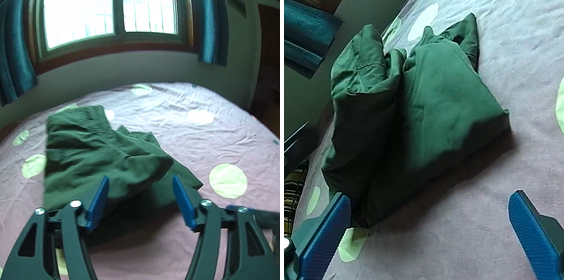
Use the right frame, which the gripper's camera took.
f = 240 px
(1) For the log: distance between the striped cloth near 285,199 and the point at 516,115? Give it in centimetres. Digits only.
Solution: 101.3
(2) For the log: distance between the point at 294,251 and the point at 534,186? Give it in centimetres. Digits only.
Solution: 14.4
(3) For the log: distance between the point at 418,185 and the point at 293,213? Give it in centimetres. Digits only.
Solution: 85.5
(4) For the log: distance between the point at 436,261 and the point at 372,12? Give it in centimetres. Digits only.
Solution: 89.4
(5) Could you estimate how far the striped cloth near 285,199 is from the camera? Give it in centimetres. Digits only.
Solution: 89.7
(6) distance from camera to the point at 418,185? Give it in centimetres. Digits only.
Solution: 24.4
